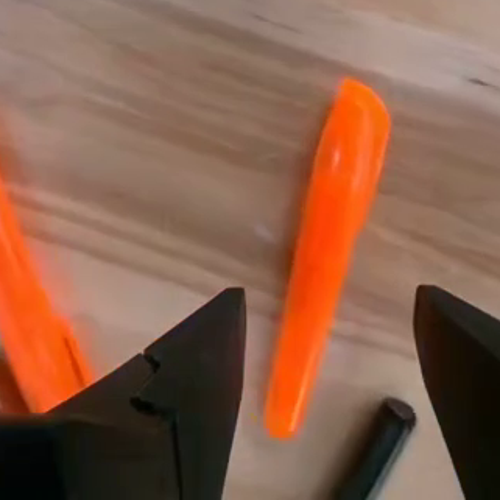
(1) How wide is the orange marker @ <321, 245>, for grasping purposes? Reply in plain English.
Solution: 0.5 inches, roughly.
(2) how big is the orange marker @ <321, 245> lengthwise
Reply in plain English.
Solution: I'd put the orange marker @ <321, 245> at 3.7 inches.
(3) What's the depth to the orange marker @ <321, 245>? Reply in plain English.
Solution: The depth is 4.7 inches.
